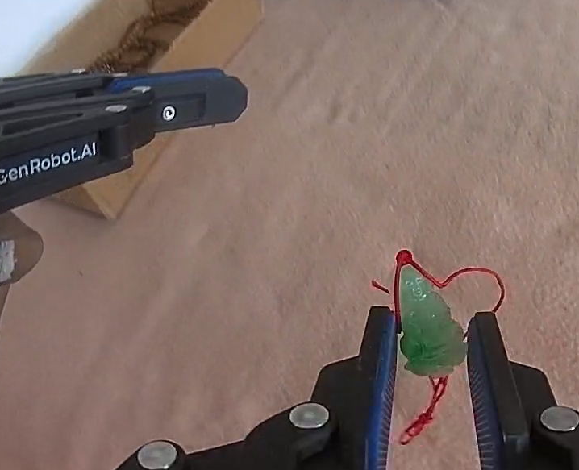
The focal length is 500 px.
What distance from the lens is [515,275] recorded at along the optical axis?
22.7 centimetres

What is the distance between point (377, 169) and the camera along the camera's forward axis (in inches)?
11.55

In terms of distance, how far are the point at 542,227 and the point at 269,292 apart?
151 millimetres

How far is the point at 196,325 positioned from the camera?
0.899ft

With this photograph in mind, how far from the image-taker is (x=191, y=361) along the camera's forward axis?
26.2cm

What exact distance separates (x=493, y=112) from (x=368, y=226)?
11.4 cm

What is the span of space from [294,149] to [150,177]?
0.374ft

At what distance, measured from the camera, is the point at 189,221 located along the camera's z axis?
320 mm

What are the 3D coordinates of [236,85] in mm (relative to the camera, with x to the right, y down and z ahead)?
(-23, -59, 196)

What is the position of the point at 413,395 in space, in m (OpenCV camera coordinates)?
(0.053, 0.074, 0.214)

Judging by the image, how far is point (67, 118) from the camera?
13.2 cm

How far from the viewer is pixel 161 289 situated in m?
0.30

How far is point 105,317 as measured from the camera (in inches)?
11.83

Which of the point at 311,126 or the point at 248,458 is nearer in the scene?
the point at 248,458

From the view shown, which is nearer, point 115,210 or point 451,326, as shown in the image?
point 451,326

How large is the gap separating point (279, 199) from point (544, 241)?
0.16 meters

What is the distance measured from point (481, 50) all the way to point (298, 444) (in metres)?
0.34

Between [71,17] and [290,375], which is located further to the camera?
[71,17]

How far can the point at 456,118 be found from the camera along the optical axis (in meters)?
0.30

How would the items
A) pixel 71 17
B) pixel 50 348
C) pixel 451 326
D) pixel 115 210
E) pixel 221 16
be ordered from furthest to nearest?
pixel 71 17 > pixel 221 16 > pixel 115 210 > pixel 50 348 > pixel 451 326

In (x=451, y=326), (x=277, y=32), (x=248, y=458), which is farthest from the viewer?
(x=277, y=32)

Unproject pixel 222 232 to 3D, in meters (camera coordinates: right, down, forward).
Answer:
(-0.042, -0.001, 0.305)

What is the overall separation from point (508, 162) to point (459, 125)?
45mm
